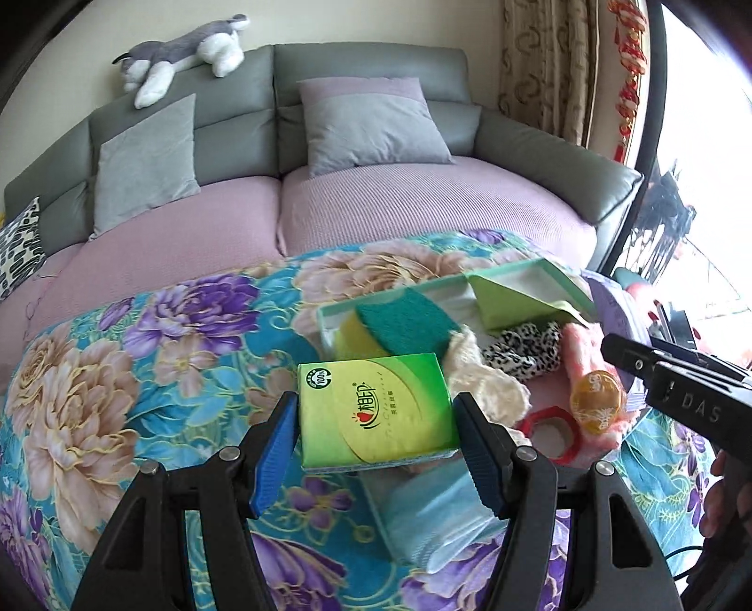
Prompt: What's the distance between the green rectangular tissue pack at [378, 411] and the bench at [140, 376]?
Options: 1127 mm | 721 mm | 461 mm | 294 mm
Response: 294 mm

Prompt: will need to grip the green rectangular tissue pack, how wide is it
Options: 118 mm | 16 mm | 61 mm | 31 mm
Response: 61 mm

Prompt: Between the green rectangular tissue pack and the bench, what's closest to the camera?
Options: the bench | the green rectangular tissue pack
Response: the green rectangular tissue pack

